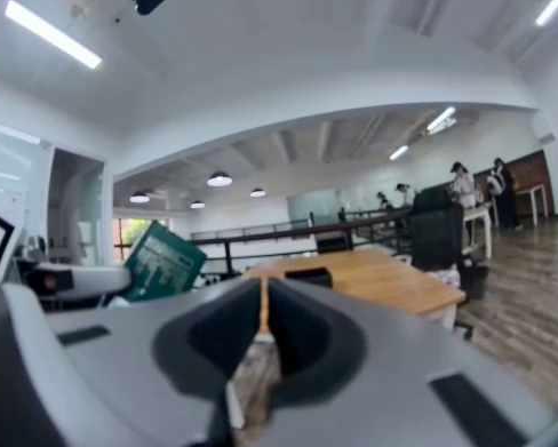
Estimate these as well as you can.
* **3D dist the packet at pixel (162, 262) to the surface at (296, 40):** 2.86 meters
* **the packet at pixel (162, 262) range from camera:** 0.18 meters
* **the surface at (183, 87) depth estimate:** 1.85 meters
* **sensor-to-surface at (128, 135) distance:** 2.07 meters
* **distance from camera to the surface at (412, 231):** 1.33 meters
* **the surface at (349, 176) vs the surface at (296, 40) nearer:** the surface at (296, 40)
* **the surface at (326, 61) or the surface at (117, 230) in front:** the surface at (326, 61)
